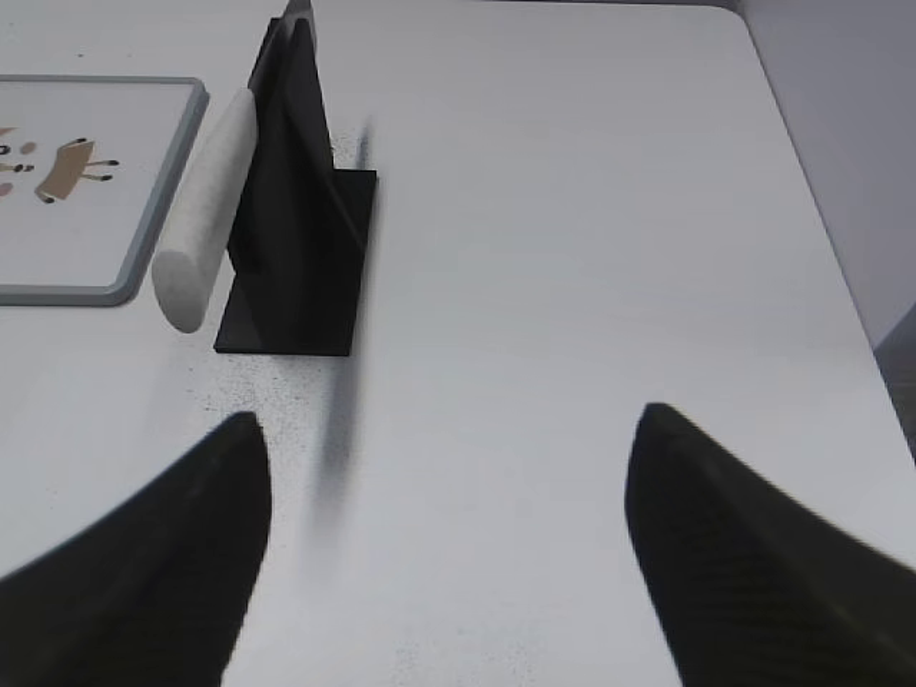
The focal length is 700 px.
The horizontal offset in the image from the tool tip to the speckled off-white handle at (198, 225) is 9.1cm to the left.
